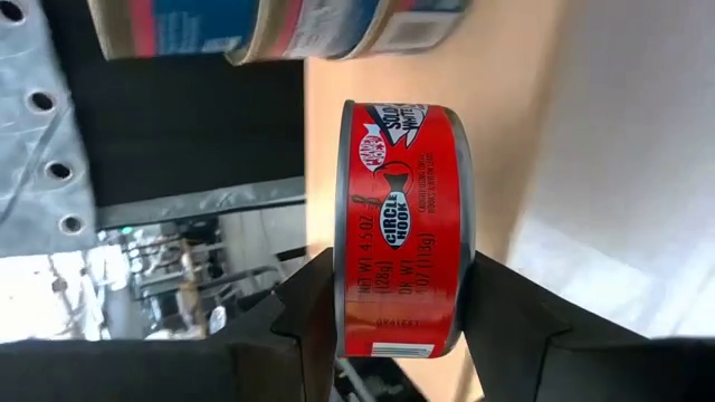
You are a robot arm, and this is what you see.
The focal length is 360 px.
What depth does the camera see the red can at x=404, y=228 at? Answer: around 8.7 centimetres
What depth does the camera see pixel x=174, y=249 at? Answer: around 377.2 centimetres
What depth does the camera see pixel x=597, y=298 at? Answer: around 13.1 centimetres
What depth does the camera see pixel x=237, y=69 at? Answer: around 106.3 centimetres
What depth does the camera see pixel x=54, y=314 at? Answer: around 334.9 centimetres
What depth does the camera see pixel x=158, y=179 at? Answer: around 103.8 centimetres
